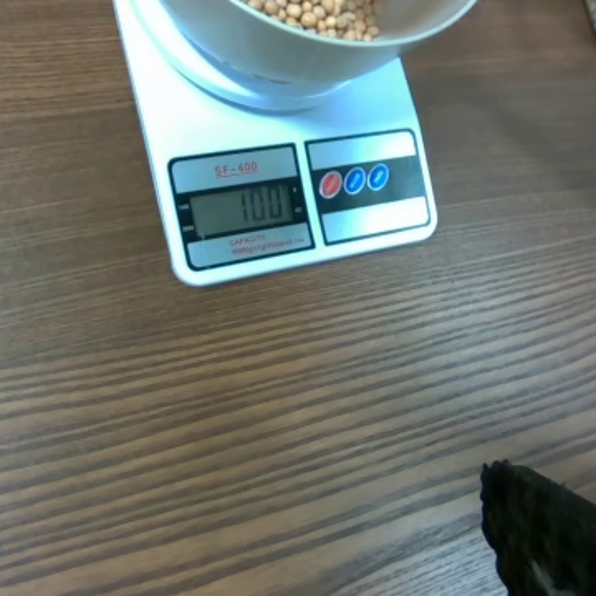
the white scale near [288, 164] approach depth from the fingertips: 20.6 cm
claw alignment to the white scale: 2.1 cm right, 1.3 cm up
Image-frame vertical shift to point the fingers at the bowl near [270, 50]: up
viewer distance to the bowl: 20.8 cm
